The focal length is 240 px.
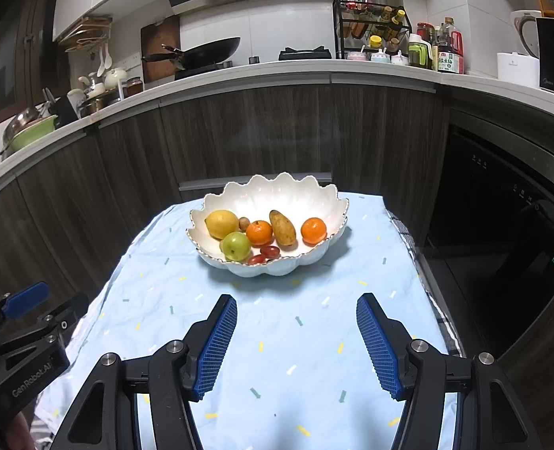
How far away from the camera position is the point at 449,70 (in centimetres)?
54.9

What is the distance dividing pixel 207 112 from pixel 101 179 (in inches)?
22.95

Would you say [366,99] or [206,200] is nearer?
[206,200]

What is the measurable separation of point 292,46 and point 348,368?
1.321 m

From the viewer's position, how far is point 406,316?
0.883 ft

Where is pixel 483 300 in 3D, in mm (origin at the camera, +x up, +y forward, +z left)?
(-201, 460, -555)

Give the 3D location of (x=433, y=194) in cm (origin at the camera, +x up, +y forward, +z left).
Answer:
(11.8, 75.1, -56.4)

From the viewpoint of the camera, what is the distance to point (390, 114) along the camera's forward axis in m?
0.654

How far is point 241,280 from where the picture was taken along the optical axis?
1.216ft

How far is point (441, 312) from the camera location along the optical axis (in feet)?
0.876

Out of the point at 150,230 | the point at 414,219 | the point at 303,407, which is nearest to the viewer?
the point at 303,407

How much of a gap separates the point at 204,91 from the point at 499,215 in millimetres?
912

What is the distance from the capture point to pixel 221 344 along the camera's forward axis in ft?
0.308

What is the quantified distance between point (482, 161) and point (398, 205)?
0.399m

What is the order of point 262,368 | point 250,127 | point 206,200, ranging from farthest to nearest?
point 250,127
point 206,200
point 262,368

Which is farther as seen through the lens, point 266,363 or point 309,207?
point 309,207

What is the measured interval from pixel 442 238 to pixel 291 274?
2.164 ft

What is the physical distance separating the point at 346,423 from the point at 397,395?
18.8cm

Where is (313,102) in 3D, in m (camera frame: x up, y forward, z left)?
(0.377, 0.675, -0.105)

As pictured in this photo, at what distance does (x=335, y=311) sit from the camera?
0.992 feet

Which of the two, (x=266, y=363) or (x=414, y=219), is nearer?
(x=266, y=363)

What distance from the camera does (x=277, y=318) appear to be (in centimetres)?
30.7

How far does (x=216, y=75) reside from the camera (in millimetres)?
634
